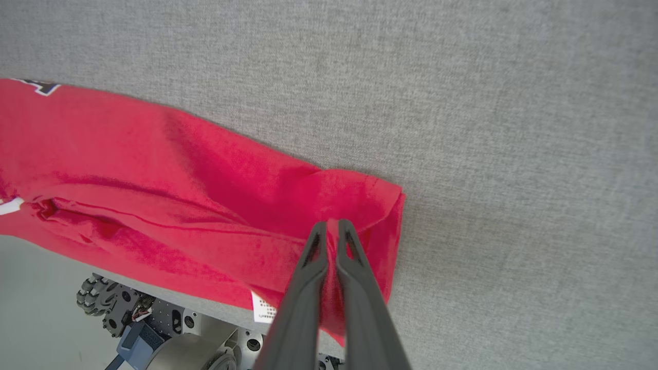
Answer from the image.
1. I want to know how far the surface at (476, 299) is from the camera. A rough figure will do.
The camera is 13 cm from the surface at (476, 299).
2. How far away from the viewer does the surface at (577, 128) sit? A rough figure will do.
It's 10 cm away.
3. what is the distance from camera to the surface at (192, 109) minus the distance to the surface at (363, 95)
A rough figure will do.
The gap is 2 cm.
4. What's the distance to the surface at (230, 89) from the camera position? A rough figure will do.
About 13 cm from the camera.
